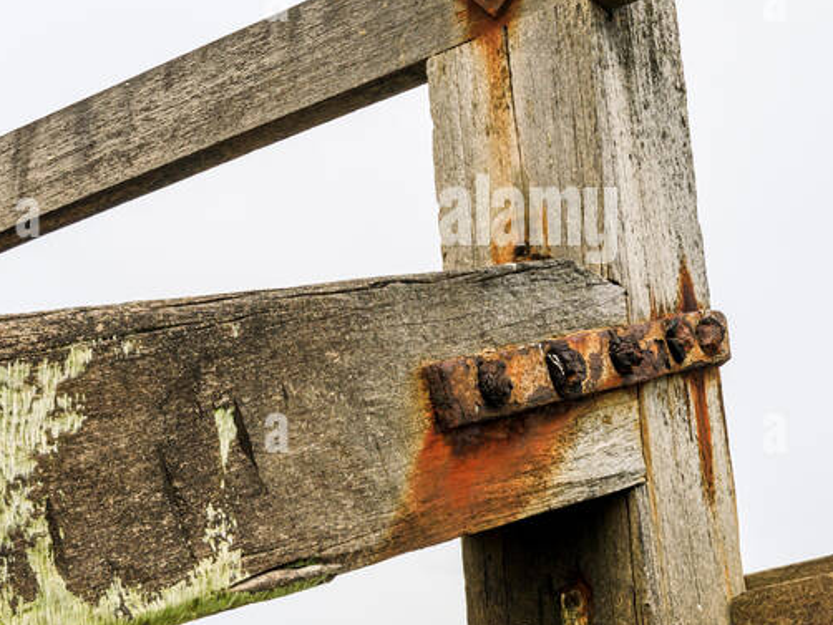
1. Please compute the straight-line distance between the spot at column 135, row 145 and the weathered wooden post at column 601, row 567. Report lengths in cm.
Roughly 54.9 cm in a straight line.
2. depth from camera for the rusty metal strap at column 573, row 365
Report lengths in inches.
Around 56.2 in.
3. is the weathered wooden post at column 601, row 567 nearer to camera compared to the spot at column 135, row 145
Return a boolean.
true
